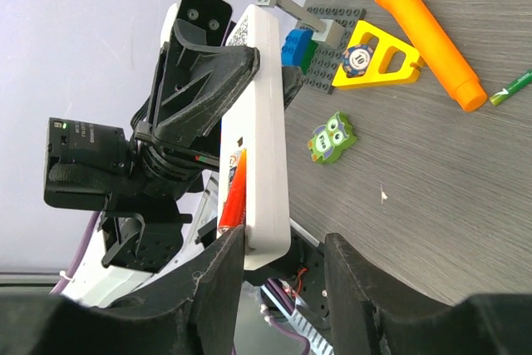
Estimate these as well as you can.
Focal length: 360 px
Input: Along the line the hand is pointing, how far ahead of the fingertips does the yellow triangle located at x=390, y=46 lie?
Output: 353mm
Input: Which way should the end effector shift to line up with the yellow triangle located at x=390, y=46, left or right?
Output: right
Input: How far must the end effector move forward until its tips are level with the orange marker located at x=448, y=65?
Output: 265mm
Input: do i go right to grab the orange marker located at x=448, y=65? Yes or no?
Output: yes
